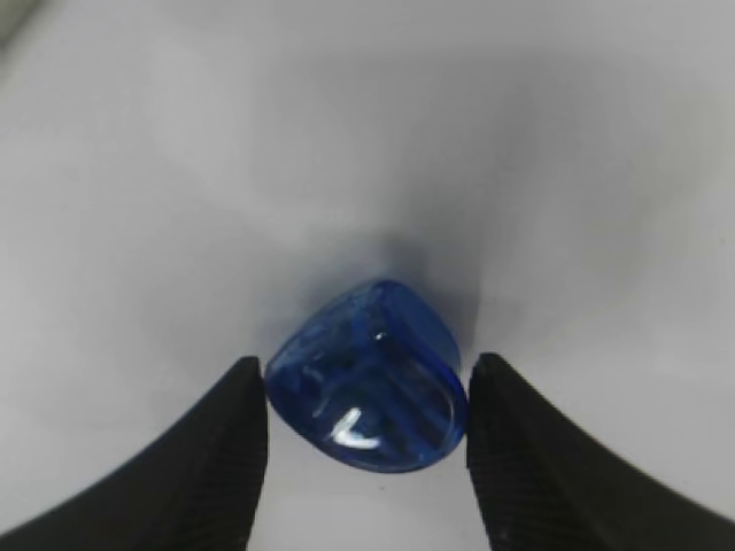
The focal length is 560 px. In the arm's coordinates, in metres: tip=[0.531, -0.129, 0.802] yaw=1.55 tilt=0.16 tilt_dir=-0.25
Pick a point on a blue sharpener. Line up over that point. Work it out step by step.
Blue sharpener: pixel (368, 392)
Where the gripper would land: (364, 371)
Error right in the image: about 0.001 m
Error up in the image: about 0.001 m
Image right, in the arm's axes = (cos(yaw), sin(yaw)) = (cos(1.55), sin(1.55)) = (0.021, 1.000)
Image up, in the arm's axes = (-sin(yaw), cos(yaw)) = (-1.000, 0.021)
Move = error right * image right + error up * image up = 0.001 * (0.021, 1.000) + 0.001 * (-1.000, 0.021) = (-0.001, 0.001) m
Target = tip + move = (0.531, -0.129) + (-0.001, 0.001) = (0.530, -0.128) m
Length of the move = sqrt((-0.001)^2 + 0.001^2) = 0.001 m
Lined up to begin with (within 0.02 m)? 0.001 < 0.02, so yes
